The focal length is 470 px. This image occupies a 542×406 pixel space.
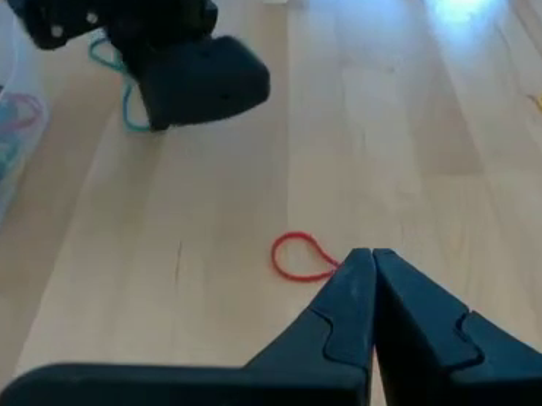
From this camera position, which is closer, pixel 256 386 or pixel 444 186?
pixel 256 386

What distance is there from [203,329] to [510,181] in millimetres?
228

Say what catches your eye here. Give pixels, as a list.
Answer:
- red band (303, 256)

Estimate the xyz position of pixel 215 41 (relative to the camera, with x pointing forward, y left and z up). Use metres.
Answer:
(0.277, 0.032, 0.094)

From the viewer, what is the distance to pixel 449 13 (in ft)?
1.519

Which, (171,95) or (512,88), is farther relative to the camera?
(512,88)

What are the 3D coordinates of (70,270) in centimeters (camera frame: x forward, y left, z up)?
(29.2, 11.7, -4.0)

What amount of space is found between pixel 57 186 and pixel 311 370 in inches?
12.47

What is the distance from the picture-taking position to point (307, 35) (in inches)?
17.48

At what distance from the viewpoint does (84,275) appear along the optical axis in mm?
290

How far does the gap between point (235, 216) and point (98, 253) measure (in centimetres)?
8.6

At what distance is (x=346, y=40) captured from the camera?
43.9 cm

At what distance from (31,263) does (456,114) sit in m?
0.318

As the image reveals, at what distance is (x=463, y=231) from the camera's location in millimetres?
295

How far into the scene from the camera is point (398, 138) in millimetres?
352

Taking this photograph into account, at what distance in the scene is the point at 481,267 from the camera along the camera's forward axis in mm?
277

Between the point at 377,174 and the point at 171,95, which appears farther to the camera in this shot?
the point at 377,174

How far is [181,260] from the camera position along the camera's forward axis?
29.2 centimetres
